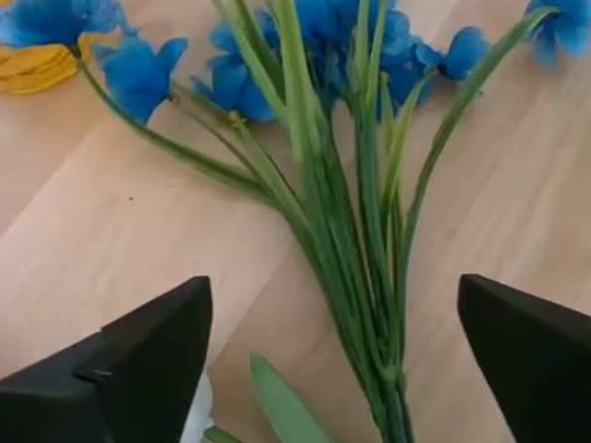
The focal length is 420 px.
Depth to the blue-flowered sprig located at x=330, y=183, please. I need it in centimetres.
13.0 cm or so.
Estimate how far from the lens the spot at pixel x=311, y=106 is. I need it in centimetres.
About 12.8 cm.
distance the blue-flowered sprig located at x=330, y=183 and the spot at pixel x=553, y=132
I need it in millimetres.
100 mm or so.
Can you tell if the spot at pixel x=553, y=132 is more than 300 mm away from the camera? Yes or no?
No.
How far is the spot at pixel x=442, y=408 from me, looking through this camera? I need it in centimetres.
About 13.9 cm.
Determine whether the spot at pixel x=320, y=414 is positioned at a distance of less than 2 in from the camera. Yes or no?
No.
